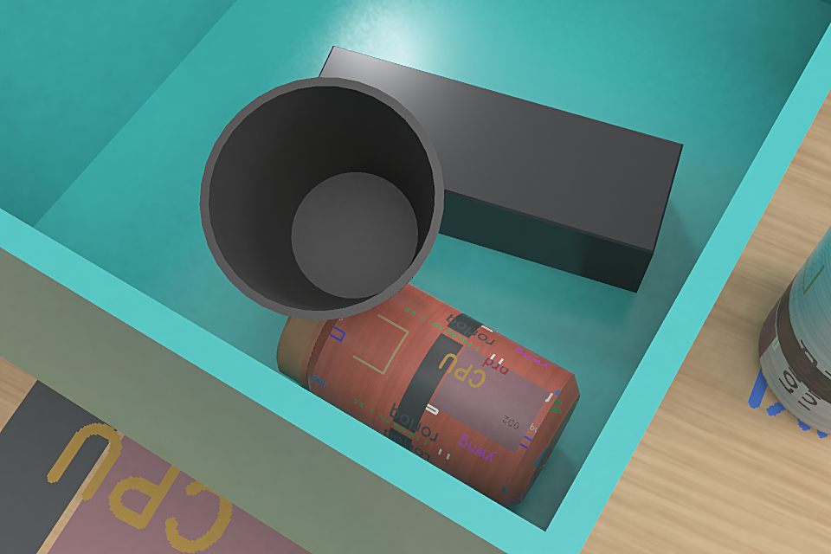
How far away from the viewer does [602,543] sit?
45.7cm

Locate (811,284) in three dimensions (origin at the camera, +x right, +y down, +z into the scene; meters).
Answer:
(0.155, 0.003, 0.430)

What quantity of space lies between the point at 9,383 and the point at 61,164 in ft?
0.345

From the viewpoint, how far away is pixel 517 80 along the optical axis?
56.3cm

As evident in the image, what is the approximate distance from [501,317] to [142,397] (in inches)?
7.03

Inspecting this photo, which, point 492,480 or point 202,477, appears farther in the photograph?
point 202,477

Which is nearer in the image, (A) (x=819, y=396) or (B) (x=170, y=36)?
(A) (x=819, y=396)

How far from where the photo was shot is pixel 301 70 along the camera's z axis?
0.564 meters

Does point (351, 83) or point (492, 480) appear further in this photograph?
point (492, 480)

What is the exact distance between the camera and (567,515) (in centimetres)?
29.0

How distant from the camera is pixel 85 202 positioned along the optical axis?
1.726ft

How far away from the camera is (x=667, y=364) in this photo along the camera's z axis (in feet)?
1.018

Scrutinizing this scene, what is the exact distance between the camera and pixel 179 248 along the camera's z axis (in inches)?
20.29

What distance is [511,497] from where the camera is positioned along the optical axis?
1.392 ft

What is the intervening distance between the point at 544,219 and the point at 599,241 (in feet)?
0.085

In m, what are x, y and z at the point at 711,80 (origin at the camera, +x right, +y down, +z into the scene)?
(0.153, -0.102, 0.565)

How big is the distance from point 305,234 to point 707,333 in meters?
0.195
